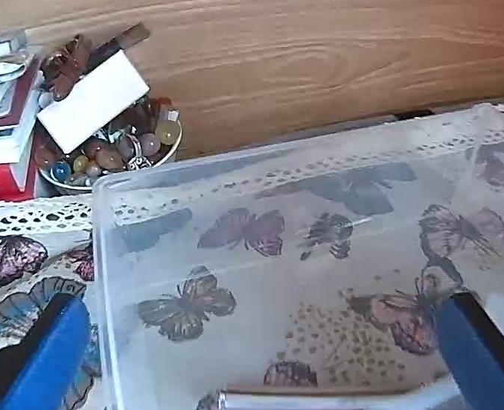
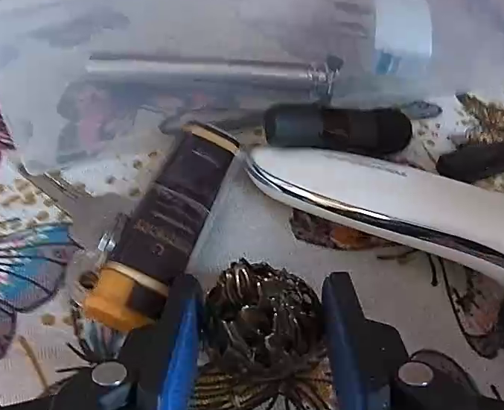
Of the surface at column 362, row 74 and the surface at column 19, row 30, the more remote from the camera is the surface at column 362, row 74.
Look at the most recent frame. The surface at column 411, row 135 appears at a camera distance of 19 cm.
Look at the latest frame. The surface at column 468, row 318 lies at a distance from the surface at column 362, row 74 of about 11 cm.
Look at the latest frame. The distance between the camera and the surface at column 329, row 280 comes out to 11 cm.
